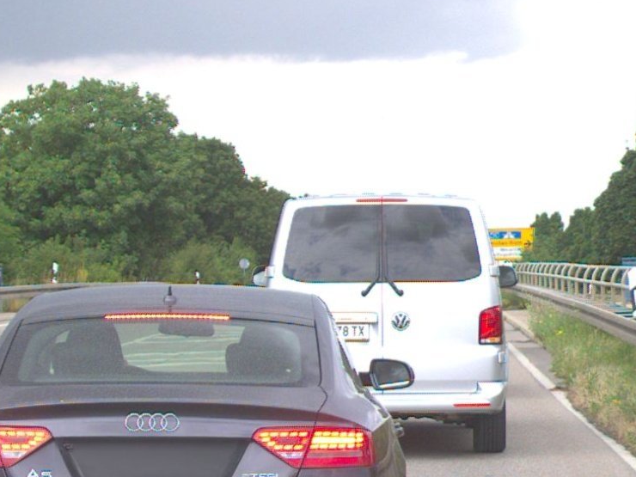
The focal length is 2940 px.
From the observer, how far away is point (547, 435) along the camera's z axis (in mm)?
24522

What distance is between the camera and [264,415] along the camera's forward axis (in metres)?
10.2

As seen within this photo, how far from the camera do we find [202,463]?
408 inches

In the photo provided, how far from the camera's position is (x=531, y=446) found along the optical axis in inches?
888

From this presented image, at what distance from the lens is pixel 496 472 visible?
2024cm

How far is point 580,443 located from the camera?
23.4 m

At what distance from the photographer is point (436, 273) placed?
21.5 m

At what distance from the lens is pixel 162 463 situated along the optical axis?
34.1 feet
